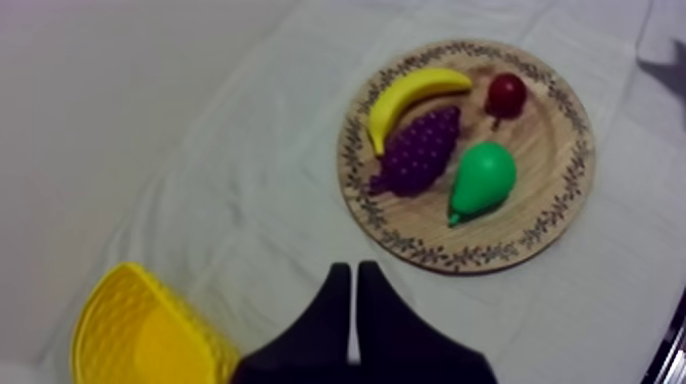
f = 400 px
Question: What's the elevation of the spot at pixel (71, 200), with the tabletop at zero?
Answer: 0.115 m

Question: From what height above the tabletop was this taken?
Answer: 0.440 m

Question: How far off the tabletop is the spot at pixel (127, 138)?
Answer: 0.092 m

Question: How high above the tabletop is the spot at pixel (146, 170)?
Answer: 0.025 m

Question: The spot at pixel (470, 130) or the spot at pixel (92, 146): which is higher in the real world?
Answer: The spot at pixel (92, 146)

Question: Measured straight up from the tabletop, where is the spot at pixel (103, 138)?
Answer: 0.128 m

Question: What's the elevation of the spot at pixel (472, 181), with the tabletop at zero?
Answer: 0.053 m

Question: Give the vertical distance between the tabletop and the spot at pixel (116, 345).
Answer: 0.044 m

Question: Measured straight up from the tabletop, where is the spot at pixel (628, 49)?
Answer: 0.000 m

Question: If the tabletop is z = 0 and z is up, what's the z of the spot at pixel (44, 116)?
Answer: 0.231 m

